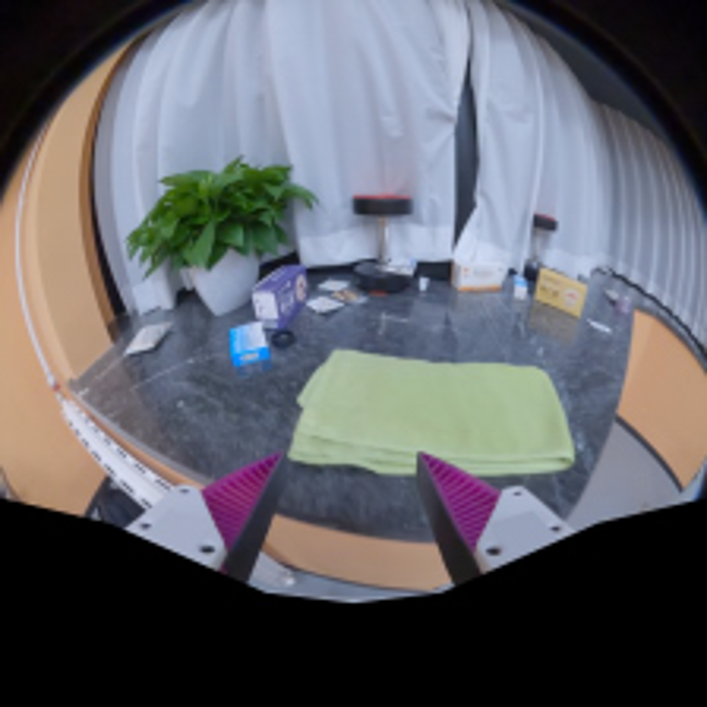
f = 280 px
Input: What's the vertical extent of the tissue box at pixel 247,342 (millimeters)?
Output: Approx. 26 mm.
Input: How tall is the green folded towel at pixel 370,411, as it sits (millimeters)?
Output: Approx. 29 mm.
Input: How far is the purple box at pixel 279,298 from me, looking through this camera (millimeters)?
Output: Approx. 575 mm.
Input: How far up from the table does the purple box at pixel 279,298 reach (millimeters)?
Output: Approx. 93 mm.
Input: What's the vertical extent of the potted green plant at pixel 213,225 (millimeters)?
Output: Approx. 364 mm.
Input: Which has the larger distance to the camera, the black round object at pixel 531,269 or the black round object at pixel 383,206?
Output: The black round object at pixel 531,269.
